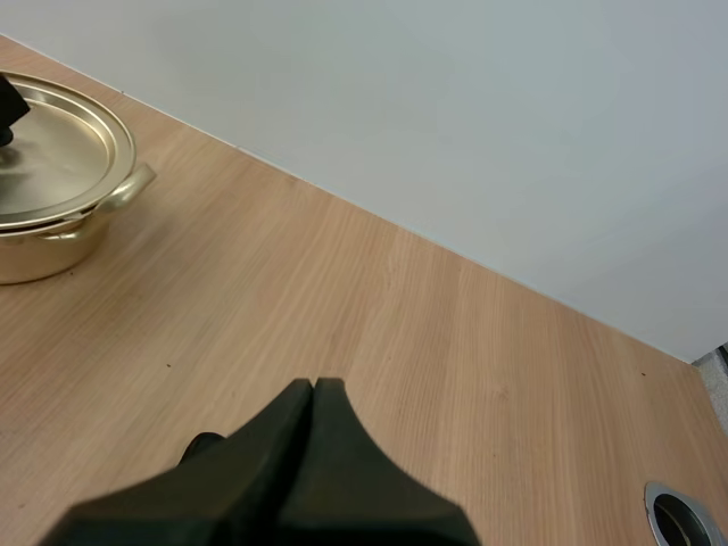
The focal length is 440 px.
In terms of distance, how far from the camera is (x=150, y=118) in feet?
1.554

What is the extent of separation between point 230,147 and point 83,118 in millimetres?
172

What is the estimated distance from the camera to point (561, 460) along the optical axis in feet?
1.227

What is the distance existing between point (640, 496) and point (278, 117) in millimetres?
493

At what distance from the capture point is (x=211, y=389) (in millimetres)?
305

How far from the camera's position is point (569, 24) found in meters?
0.344

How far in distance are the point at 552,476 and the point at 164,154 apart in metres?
0.468

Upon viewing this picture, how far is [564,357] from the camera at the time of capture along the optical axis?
0.461 meters

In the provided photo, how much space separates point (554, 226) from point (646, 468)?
0.806ft

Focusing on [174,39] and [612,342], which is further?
[612,342]

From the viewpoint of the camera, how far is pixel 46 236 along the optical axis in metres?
0.271

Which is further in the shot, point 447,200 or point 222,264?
point 447,200

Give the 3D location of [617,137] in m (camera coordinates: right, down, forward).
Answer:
(0.223, -0.126, 0.390)

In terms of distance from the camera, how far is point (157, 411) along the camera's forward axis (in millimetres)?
284

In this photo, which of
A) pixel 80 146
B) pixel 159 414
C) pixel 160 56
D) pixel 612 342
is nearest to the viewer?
pixel 159 414

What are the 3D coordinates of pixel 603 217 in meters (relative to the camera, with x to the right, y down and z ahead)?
(0.240, -0.061, 0.444)

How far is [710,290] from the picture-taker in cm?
46.9

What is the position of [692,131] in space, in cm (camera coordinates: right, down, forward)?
(27.9, -12.5, 37.3)

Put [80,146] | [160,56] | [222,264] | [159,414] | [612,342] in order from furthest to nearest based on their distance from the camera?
[612,342], [160,56], [222,264], [80,146], [159,414]

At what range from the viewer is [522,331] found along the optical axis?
18.32 inches

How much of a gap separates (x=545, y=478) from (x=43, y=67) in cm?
63.3

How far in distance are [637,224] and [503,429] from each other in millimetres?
249

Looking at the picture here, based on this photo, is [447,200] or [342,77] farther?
[447,200]
